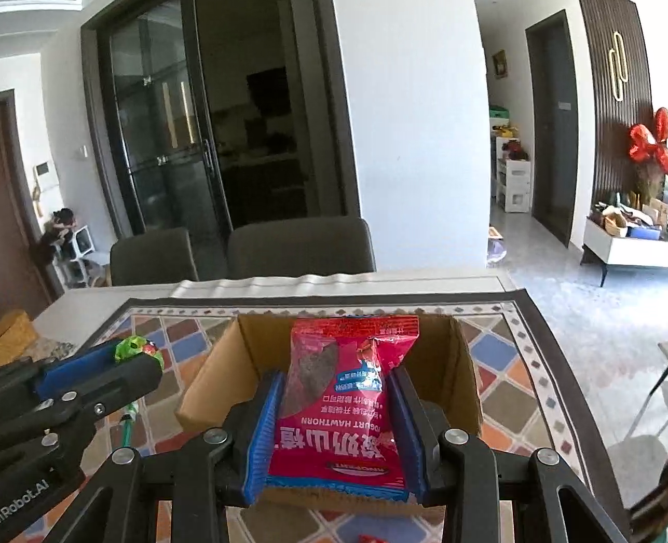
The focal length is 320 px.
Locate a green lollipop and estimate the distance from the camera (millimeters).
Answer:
(132, 348), 134 millimeters

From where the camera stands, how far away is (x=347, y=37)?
1072 mm

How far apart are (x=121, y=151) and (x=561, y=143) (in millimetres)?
3574

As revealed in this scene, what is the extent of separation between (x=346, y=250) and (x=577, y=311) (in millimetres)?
1682

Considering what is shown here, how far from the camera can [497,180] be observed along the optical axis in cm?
328.8

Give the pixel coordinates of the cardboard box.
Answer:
[460, 374]

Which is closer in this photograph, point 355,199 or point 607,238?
point 355,199

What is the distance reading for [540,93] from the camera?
2.392m

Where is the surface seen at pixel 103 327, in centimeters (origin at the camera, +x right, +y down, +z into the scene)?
(-58.3, 13.3, 64.7)

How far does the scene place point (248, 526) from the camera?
246 millimetres

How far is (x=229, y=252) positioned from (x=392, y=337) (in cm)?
73.7

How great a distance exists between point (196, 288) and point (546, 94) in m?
3.507

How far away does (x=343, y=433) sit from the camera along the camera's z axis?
0.093 m

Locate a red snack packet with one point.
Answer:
(349,399)

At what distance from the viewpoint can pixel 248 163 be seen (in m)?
2.795

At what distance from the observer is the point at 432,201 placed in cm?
135.7

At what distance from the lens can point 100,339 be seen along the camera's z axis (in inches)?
23.68

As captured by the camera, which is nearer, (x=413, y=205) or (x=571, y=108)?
(x=413, y=205)

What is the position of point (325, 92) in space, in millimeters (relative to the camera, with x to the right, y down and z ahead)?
(-38, -814, 1295)

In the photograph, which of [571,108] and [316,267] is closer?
[316,267]
